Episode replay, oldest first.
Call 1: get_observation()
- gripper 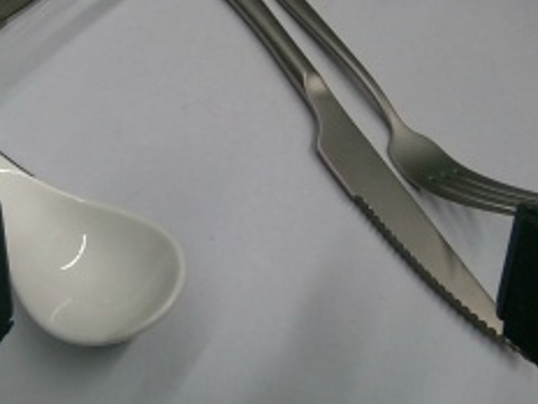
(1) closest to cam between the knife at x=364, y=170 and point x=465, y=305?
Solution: Point x=465, y=305
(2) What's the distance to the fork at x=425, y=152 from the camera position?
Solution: 20.6 centimeters
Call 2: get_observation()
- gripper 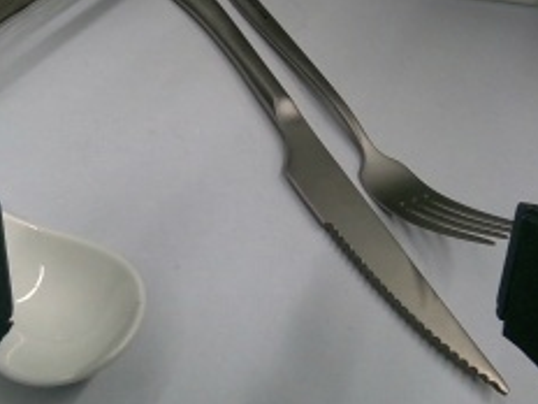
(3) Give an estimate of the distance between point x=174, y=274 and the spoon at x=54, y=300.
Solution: 3.8 centimeters
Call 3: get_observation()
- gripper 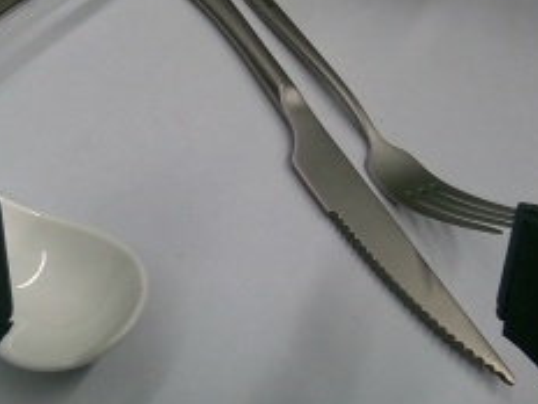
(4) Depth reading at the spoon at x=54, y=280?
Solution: 14.2 centimeters
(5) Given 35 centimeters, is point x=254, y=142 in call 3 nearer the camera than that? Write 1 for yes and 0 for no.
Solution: 1
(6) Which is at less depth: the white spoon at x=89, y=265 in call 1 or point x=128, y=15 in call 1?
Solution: The white spoon at x=89, y=265 in call 1
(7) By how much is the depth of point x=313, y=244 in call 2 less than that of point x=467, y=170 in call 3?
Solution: 3.1 centimeters
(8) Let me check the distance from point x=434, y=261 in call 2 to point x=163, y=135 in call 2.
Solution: 11.0 centimeters
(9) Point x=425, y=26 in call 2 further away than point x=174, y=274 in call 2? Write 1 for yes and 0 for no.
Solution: 1
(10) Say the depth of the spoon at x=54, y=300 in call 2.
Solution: 14.4 centimeters
